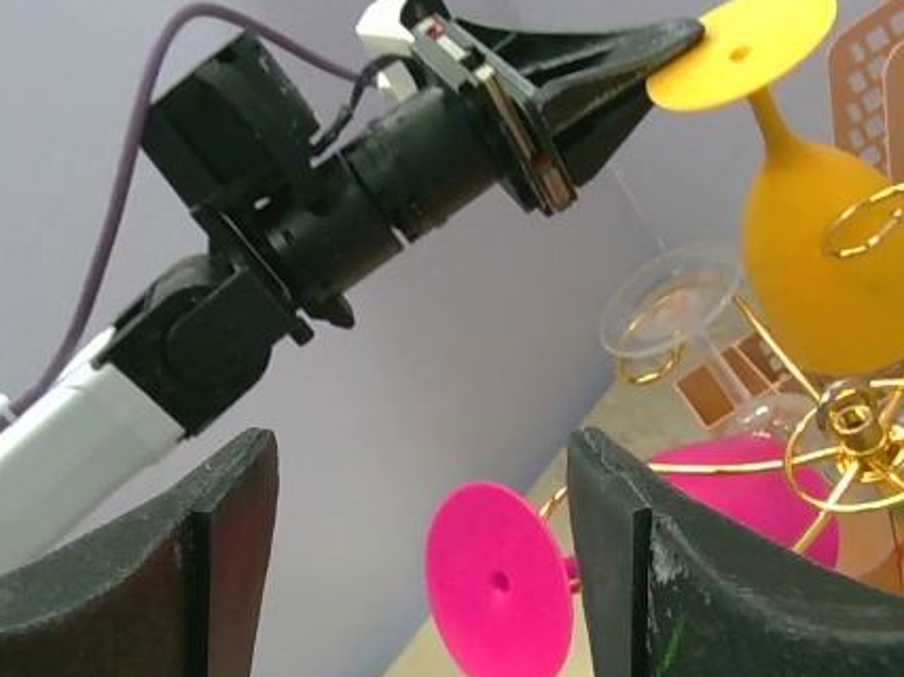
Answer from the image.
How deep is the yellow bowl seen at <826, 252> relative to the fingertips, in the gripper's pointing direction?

6.9 inches

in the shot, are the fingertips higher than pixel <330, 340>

no

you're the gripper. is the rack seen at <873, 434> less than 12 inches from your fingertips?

yes

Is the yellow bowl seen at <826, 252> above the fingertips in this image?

yes

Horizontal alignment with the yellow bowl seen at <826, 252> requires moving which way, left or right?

right

